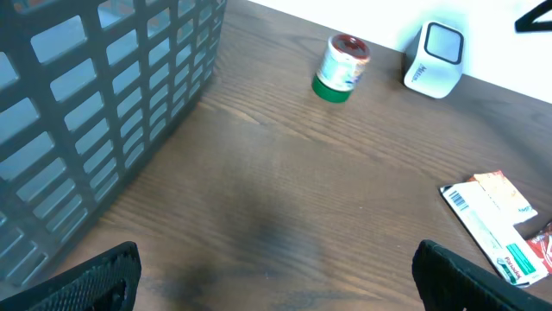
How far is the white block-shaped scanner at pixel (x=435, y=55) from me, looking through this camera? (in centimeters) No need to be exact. ~47 centimetres
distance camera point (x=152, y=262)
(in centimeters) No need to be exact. ~25 centimetres
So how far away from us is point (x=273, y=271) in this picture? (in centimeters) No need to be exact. ~27 centimetres
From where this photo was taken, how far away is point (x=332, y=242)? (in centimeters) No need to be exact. ~30 centimetres
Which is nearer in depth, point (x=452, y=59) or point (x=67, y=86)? point (x=67, y=86)
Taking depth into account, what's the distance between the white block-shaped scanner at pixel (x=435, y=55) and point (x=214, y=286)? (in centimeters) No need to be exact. ~49 centimetres
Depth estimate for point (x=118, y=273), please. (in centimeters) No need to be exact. ~8 centimetres
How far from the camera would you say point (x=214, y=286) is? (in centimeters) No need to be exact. ~25 centimetres
